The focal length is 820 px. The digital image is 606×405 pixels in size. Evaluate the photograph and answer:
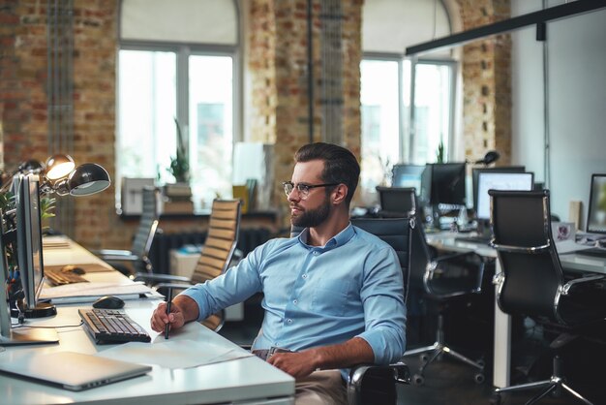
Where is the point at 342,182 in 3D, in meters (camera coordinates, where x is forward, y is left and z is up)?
(2.56, -0.12, 0.06)

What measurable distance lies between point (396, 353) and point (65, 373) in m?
0.89

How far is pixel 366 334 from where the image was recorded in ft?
7.34

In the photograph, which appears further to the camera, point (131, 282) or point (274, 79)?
point (274, 79)

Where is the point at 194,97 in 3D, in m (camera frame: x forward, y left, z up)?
(7.52, 1.00, 0.96)

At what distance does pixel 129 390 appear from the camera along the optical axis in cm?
173

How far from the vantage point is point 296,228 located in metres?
3.20

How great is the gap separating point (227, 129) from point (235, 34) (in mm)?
888

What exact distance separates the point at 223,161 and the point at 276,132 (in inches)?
26.8

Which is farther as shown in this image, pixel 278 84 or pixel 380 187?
pixel 278 84

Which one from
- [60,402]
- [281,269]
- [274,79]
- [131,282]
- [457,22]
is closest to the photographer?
[60,402]

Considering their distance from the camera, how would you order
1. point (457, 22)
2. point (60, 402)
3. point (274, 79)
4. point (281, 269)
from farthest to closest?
point (457, 22)
point (274, 79)
point (281, 269)
point (60, 402)

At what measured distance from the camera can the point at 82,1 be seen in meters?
6.61

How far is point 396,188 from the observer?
552cm

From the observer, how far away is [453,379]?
4.83m

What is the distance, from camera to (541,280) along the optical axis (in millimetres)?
4148

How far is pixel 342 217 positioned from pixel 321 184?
0.13 metres

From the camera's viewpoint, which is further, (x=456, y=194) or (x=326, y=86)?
(x=326, y=86)

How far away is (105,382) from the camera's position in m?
1.78

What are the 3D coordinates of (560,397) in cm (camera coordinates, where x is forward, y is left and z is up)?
(445, -140, -106)

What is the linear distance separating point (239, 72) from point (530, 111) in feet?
9.52

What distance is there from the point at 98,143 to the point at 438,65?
12.5 ft

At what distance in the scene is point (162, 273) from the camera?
6922 millimetres
